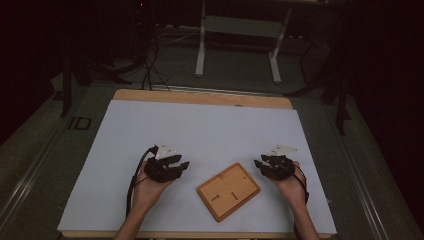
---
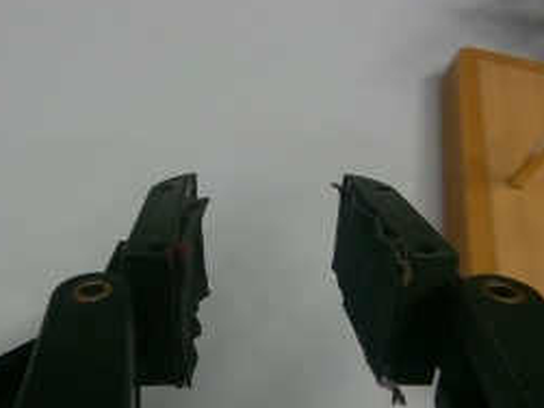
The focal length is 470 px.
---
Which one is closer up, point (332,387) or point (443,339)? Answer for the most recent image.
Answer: Point (443,339) is closer.
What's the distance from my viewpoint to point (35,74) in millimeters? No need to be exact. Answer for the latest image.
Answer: Roughly 218 mm.
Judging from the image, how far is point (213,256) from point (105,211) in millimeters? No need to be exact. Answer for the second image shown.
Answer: Looks like 48 mm.
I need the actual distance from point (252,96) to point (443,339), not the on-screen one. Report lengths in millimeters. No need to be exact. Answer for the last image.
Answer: approx 174 mm
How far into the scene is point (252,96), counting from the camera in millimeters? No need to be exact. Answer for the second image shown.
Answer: 232 mm from the camera.
